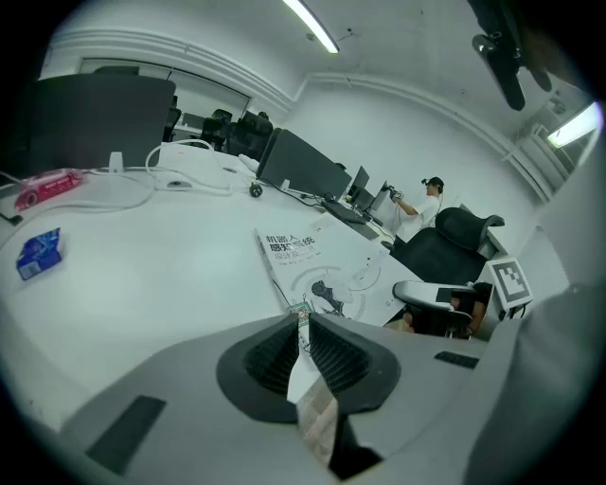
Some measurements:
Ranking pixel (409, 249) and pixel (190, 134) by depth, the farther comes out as pixel (190, 134).
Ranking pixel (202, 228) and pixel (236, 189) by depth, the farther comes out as pixel (236, 189).
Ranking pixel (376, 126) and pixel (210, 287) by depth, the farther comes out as pixel (376, 126).
